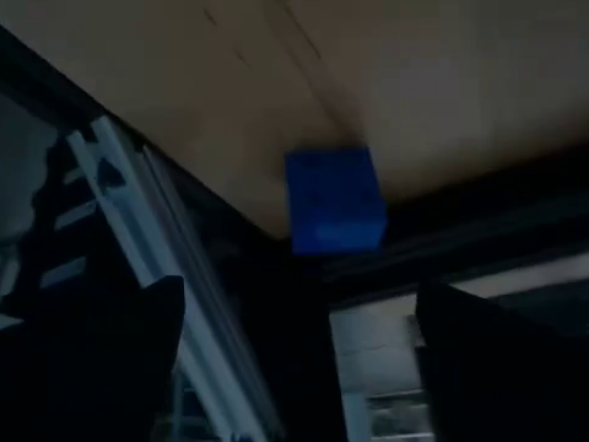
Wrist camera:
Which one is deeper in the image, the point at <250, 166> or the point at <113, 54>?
the point at <250, 166>

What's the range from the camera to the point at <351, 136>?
13.8 cm

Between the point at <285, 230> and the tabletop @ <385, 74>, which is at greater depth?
the point at <285, 230>

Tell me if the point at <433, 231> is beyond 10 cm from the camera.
yes

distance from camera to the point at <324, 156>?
14.3 cm

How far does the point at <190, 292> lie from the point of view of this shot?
13.7 cm

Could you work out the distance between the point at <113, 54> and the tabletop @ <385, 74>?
7.4 cm

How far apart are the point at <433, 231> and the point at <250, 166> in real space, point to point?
8.4 cm

